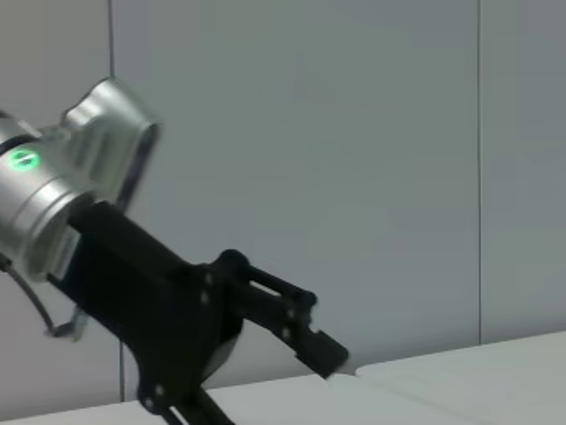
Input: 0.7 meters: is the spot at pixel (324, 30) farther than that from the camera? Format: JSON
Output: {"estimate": true}
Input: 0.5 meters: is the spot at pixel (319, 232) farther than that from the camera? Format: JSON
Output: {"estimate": true}
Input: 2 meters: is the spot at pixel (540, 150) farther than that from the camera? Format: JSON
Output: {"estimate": false}
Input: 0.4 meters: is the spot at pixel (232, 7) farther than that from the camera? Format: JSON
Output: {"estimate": true}
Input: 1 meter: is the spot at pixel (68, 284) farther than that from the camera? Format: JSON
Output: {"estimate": false}
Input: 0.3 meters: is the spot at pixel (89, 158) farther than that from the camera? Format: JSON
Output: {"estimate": true}
